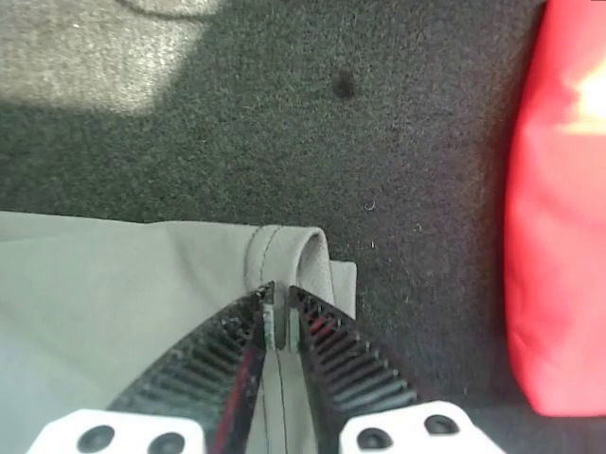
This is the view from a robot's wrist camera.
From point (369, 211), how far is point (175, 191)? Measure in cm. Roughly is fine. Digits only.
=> 8
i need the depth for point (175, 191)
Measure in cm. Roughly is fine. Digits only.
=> 18
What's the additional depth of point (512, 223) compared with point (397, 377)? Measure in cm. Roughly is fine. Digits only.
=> 7
